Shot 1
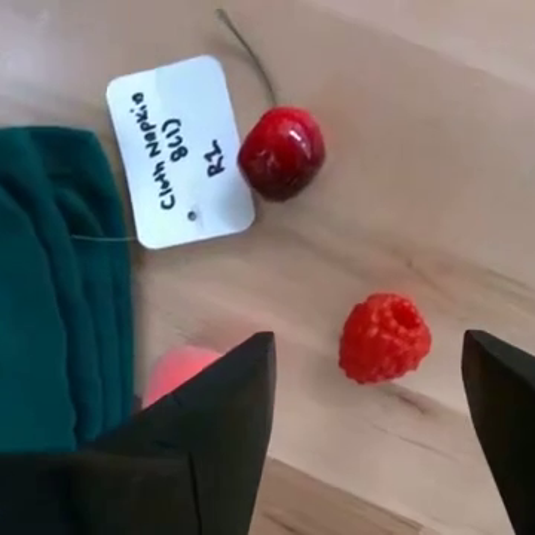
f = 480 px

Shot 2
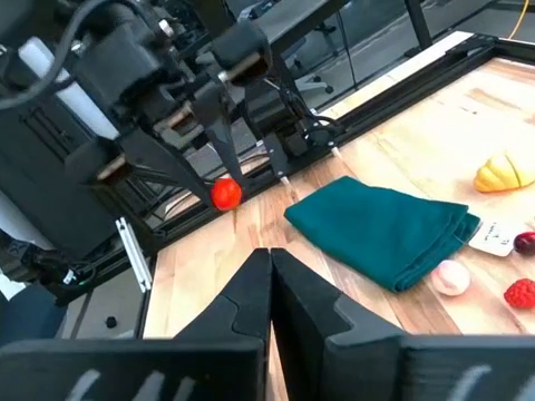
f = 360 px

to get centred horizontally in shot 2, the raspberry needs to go left.
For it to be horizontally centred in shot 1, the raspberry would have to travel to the left.
